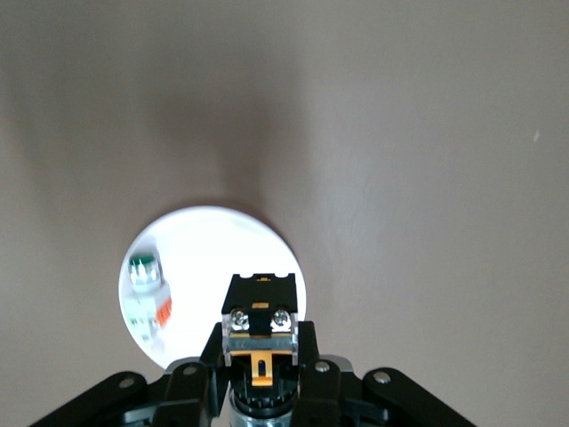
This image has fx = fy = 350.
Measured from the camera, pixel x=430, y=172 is 32.1 cm away.
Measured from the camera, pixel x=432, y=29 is 29.6 cm away.
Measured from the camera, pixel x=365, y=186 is 32.6 cm away.
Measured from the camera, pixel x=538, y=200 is 32.3 cm away.
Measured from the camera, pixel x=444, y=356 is 35.9 cm away.
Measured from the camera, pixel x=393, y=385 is 10.4 cm away.
